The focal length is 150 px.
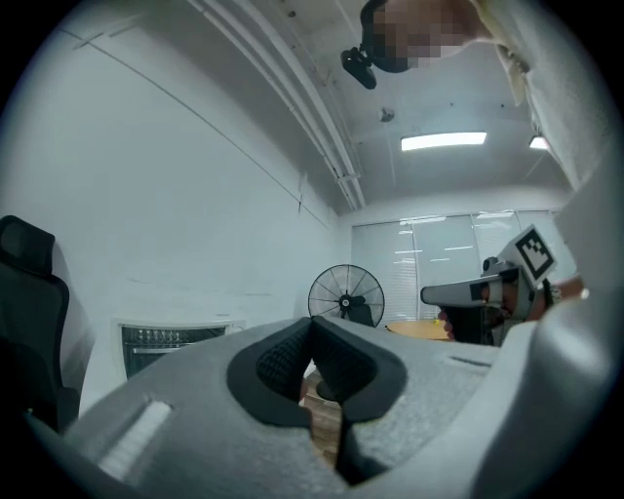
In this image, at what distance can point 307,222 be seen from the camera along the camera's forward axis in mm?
1879

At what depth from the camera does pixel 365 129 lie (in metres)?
2.043

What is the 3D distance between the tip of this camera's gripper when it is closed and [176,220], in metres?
0.927

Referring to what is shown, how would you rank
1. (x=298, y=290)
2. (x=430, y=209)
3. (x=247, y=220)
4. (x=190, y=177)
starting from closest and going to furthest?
(x=190, y=177) → (x=247, y=220) → (x=298, y=290) → (x=430, y=209)

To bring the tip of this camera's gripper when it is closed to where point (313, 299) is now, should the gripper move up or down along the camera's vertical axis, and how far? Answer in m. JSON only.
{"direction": "down", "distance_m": 0.493}

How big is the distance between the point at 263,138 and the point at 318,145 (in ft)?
2.058

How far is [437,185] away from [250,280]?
329.2cm

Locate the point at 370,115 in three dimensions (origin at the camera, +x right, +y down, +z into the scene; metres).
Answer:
(0.961, -2.107, 1.827)

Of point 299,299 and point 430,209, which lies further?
point 430,209

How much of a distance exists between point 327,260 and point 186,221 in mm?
1904

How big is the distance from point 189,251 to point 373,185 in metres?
3.106

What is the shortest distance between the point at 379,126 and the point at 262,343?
118.55 inches

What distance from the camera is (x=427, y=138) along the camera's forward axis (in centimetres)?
124.1

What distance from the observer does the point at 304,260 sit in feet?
5.711

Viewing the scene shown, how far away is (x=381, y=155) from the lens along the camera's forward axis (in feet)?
7.682

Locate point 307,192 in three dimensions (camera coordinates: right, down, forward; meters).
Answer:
(-0.041, -0.720, 1.935)

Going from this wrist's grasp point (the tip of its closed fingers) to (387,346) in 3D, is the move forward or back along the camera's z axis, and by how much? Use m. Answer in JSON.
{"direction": "back", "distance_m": 0.055}

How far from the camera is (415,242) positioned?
7.020ft

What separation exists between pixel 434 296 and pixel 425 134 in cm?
212.4

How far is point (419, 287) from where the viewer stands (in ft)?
6.344

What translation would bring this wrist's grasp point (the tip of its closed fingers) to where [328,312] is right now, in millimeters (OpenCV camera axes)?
(169, 628, 1300)

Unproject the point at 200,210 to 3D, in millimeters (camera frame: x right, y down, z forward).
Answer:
(-668, -214, 760)

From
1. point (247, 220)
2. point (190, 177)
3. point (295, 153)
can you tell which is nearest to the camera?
point (190, 177)

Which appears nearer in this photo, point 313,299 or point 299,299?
point 313,299

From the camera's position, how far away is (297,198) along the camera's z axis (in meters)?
1.724

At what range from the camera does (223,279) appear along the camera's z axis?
867 mm

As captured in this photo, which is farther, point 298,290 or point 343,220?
point 343,220
